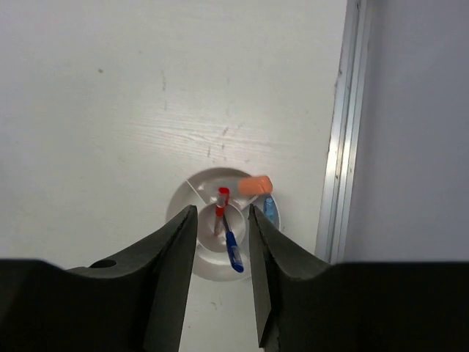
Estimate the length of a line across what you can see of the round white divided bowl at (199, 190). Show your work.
Physical span ≈ 14.5 cm
Edge pixels: (199, 276), (228, 168)
Span in the image = sqrt((228 - 199)^2 + (276 - 168)^2) = 112 px
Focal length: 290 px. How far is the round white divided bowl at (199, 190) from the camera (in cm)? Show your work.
Distance from the camera = focal length * physical span / span in the image = 290 * 14.5 / 112 = 37.5 cm
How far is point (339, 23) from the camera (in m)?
0.457
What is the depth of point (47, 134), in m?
0.480
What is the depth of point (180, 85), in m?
0.469
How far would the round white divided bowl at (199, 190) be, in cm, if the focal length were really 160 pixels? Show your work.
Distance from the camera = focal length * physical span / span in the image = 160 * 14.5 / 112 = 20.7 cm
